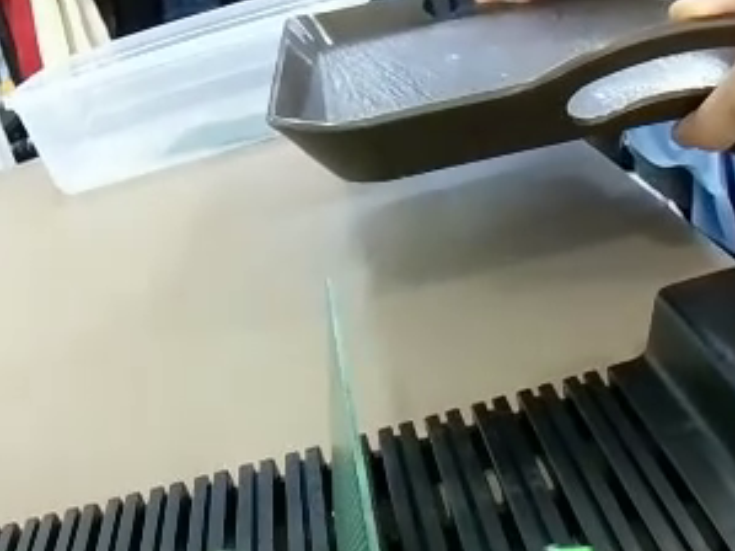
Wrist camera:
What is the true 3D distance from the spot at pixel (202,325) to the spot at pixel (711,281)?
About 25.3 cm
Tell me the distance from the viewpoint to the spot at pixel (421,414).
About 31.6 cm
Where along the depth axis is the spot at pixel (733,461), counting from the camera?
About 22.9 cm
